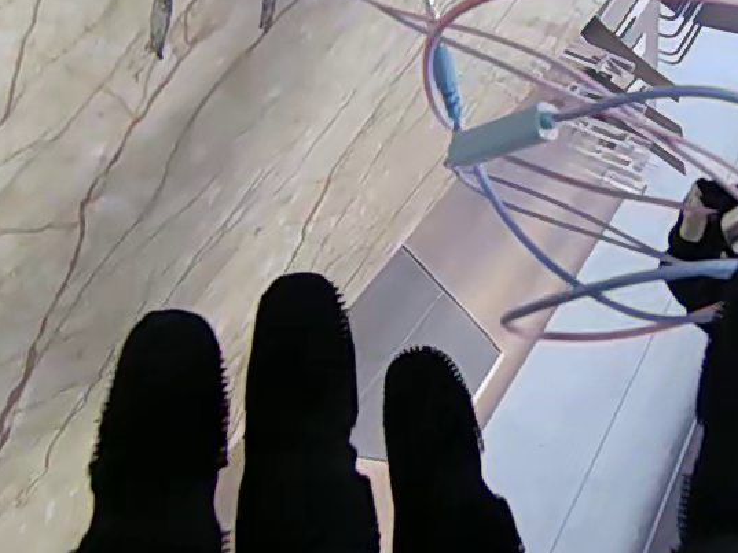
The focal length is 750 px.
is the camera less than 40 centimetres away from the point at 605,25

no

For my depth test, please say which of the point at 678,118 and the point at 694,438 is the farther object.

the point at 678,118

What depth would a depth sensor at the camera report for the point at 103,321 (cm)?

31.1 centimetres

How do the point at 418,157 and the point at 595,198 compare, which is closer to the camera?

the point at 418,157

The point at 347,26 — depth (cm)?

34.9 centimetres

